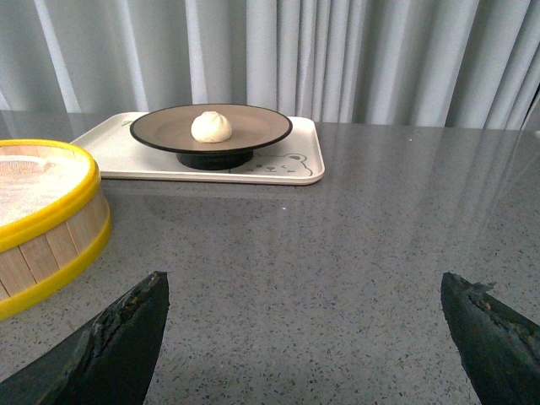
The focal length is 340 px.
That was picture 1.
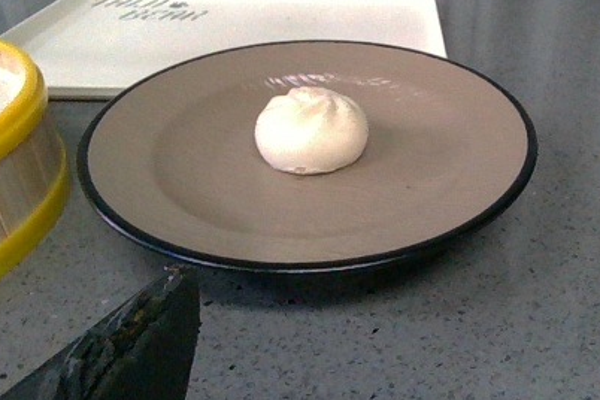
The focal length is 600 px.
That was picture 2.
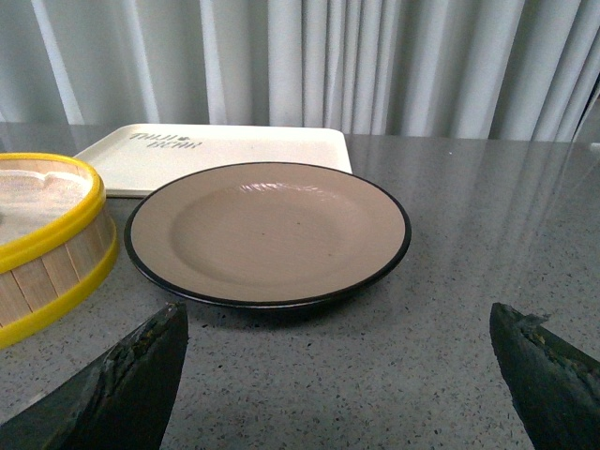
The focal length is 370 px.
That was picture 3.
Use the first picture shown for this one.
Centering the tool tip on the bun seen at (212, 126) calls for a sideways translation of 9cm left.
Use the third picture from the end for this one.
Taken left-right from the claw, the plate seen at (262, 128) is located 2cm left.
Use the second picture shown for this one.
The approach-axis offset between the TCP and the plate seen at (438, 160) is 19cm.
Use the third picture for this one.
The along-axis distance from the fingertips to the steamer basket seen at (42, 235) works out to 13cm.
